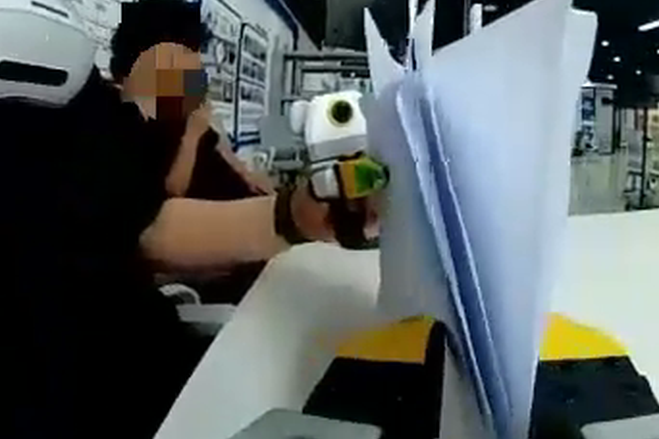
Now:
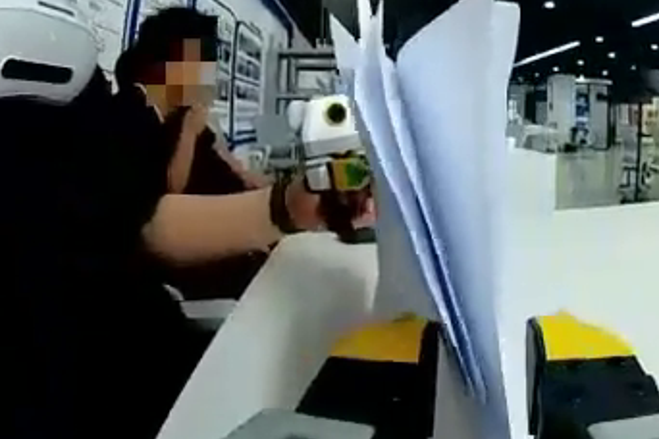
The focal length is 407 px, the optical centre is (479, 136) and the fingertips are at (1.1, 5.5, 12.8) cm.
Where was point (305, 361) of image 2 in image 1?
[310, 362]
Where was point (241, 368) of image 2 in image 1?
[242, 371]
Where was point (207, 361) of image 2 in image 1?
[204, 365]
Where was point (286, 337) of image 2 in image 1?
[287, 340]
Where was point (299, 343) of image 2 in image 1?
[302, 346]
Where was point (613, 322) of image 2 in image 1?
[608, 323]
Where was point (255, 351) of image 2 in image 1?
[255, 354]
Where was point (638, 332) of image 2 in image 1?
[637, 337]
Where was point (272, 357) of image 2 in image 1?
[274, 360]
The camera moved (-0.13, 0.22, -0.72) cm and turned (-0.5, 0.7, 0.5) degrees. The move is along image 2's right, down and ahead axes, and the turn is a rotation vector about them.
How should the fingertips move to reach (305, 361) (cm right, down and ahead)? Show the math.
Match in image 1: (310, 362)
Lens distortion: too large to triangulate
Depth by eye ≈ 25.5 cm
Right of the camera ≈ -13.3 cm
Down from the camera ≈ 17.1 cm
Offset = (right, down, depth) − fingertips = (-13.3, 17.1, 25.5) − (1.1, 5.5, 12.8) = (-14.4, 11.6, 12.7) cm
Between the fingers? no
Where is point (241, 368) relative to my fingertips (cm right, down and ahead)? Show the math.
Match in image 1: (242, 371)
Lens distortion: too large to triangulate
Depth by eye ≈ 22.6 cm
Right of the camera ≈ -17.6 cm
Down from the camera ≈ 17.2 cm
Offset = (right, down, depth) − fingertips = (-17.6, 17.2, 22.6) − (1.1, 5.5, 12.8) = (-18.7, 11.7, 9.8) cm
Between the fingers? no
